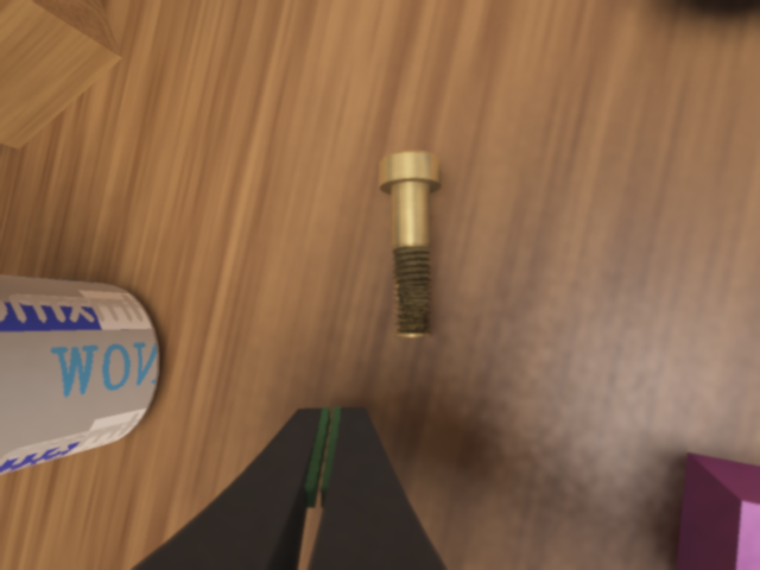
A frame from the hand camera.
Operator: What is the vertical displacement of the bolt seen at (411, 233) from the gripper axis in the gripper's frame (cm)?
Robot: 4.4 centimetres up.
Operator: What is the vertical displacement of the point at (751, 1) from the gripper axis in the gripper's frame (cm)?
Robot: 9.4 centimetres up.
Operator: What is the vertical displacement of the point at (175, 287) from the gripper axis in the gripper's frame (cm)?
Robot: 2.3 centimetres up.
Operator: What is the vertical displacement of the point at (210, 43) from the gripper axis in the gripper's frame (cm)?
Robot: 10.2 centimetres up.
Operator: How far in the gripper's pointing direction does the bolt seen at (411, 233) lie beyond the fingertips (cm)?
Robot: ~0.6 centimetres.
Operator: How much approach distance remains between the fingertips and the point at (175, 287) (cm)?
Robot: ~4.3 centimetres.
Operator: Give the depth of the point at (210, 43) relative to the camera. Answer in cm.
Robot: ~14.8 centimetres.
